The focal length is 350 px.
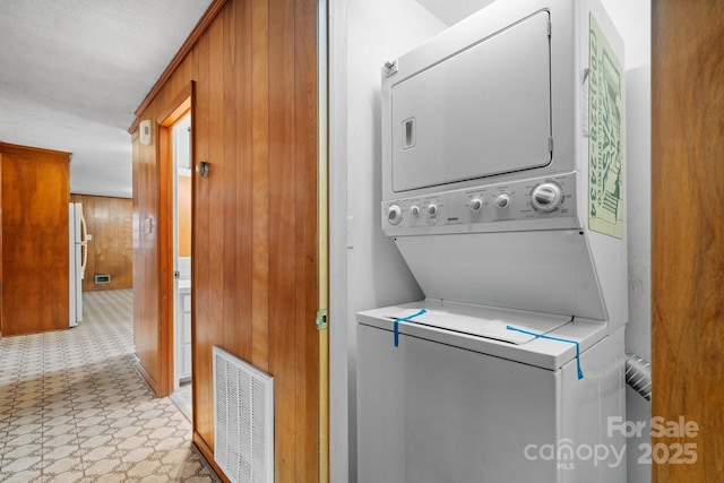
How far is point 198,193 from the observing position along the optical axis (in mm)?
2076

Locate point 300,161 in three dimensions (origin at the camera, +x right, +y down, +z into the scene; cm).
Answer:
(-22, -29, 127)

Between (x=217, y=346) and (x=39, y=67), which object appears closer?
(x=217, y=346)

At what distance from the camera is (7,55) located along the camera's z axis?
2264 millimetres

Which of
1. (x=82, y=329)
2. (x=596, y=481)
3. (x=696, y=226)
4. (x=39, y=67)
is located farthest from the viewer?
(x=82, y=329)

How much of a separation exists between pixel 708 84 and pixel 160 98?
3.18 metres

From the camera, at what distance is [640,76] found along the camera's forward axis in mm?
1349

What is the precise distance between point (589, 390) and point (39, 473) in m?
2.70

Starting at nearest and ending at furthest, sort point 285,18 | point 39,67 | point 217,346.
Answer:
point 285,18
point 217,346
point 39,67

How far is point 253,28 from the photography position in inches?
60.8

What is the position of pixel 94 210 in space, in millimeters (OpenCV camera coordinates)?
(-6554, -748, 8609)

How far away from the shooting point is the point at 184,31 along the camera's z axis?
2.05m

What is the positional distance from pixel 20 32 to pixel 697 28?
2.99 metres

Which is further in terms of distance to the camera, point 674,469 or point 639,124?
point 639,124

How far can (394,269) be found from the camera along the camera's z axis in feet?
5.36

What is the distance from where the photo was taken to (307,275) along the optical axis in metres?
1.25

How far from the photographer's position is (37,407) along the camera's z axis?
2.65 metres

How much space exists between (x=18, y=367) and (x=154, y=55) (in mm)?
3398

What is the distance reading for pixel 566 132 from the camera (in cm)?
93

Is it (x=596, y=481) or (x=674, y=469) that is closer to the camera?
(x=674, y=469)

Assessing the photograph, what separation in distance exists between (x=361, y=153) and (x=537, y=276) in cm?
86

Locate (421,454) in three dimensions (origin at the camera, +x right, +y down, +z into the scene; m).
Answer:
(0.19, 0.68, 1.12)

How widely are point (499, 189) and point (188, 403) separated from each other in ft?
9.25
